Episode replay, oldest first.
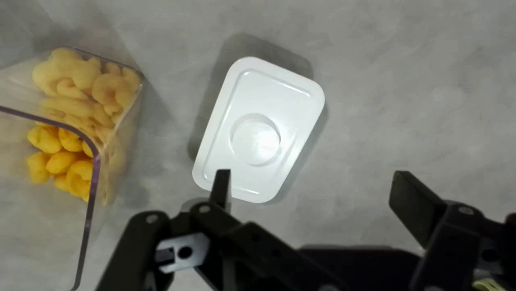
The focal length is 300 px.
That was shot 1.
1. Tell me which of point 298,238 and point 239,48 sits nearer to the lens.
Point 239,48
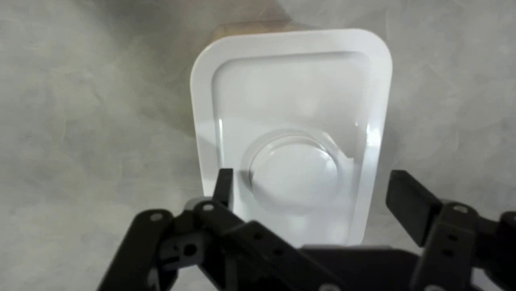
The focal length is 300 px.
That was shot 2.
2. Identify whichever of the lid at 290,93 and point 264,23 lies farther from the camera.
Point 264,23
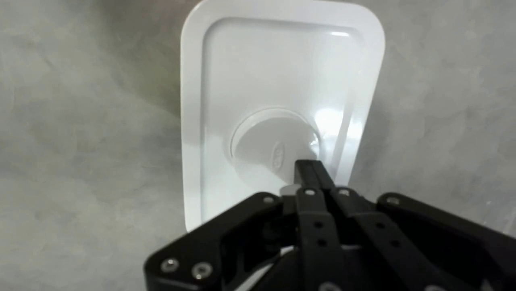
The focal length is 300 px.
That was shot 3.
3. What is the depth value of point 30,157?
Around 331 millimeters
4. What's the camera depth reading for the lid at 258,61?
Around 164 millimeters
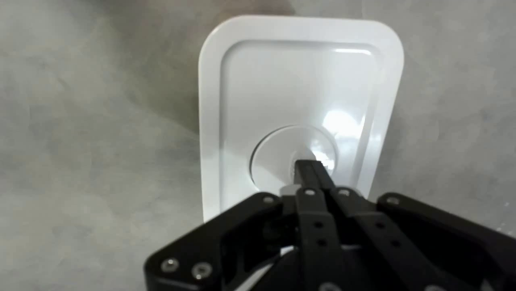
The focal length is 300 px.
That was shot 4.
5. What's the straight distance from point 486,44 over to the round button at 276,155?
Around 301 millimeters
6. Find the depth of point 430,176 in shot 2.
Around 399 millimeters
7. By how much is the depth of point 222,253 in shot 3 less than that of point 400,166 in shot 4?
298 millimeters
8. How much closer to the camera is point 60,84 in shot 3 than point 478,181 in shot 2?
117 millimeters
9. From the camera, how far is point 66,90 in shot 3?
Around 300 millimeters
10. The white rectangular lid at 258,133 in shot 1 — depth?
Around 322 millimeters
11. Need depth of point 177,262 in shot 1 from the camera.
Around 112 millimeters
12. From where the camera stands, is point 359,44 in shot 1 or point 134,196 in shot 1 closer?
Point 359,44 in shot 1
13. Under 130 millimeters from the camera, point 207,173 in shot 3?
No
